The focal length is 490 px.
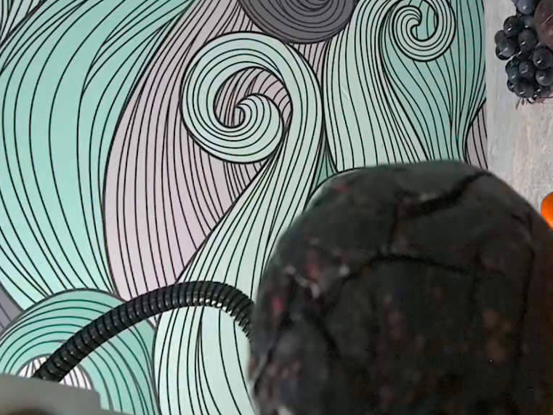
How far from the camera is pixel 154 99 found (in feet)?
2.317

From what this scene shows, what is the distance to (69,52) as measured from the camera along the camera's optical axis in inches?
27.82

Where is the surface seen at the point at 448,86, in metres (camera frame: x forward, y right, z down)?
(0.685, 0.252, -0.165)

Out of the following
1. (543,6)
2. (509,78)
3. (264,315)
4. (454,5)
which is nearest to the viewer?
(264,315)

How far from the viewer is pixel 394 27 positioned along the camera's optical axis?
0.684 m

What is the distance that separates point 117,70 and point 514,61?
19.79 inches

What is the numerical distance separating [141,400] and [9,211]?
0.267 meters

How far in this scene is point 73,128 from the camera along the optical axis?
713 millimetres

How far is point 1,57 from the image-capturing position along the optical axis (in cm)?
71.0

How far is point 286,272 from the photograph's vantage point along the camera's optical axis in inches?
3.21

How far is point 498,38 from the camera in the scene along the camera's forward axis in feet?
1.445

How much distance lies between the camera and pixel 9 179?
720 mm

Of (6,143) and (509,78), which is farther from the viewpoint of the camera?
(6,143)

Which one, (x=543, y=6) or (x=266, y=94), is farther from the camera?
(x=266, y=94)

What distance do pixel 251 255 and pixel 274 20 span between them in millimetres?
301

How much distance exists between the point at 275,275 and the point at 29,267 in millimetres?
700

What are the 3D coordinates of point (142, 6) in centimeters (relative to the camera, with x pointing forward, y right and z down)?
(69.9, -16.9, -25.0)

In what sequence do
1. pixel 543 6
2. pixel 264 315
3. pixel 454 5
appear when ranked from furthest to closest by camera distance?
pixel 454 5
pixel 543 6
pixel 264 315

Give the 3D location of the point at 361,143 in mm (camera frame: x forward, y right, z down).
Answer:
(697, 121, -83)

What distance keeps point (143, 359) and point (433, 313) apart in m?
0.701

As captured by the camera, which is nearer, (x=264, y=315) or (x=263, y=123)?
(x=264, y=315)

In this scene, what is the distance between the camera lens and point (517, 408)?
0.223ft

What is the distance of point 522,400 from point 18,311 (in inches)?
29.01
